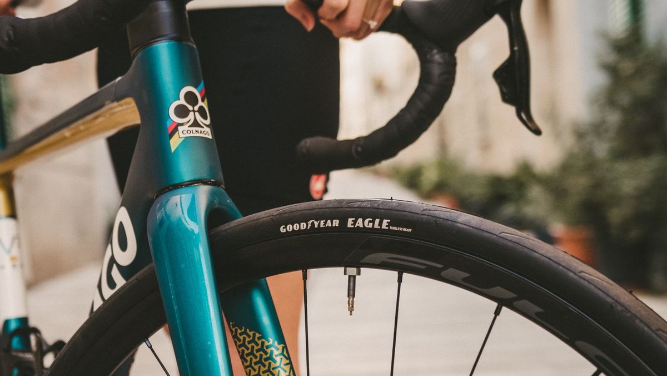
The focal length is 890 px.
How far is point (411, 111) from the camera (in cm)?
92.3
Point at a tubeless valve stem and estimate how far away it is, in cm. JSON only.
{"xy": [351, 286], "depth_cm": 80.1}
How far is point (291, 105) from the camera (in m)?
1.121
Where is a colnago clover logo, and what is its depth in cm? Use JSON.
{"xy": [189, 116], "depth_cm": 82.7}
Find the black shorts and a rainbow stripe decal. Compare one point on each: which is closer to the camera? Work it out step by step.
Black shorts: pixel (251, 99), depth ≈ 110.6 cm
Rainbow stripe decal: pixel (175, 125), depth ≈ 82.2 cm
Comparison: 82.2 < 110.6
Closer to the camera: rainbow stripe decal
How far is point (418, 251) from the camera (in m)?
0.750
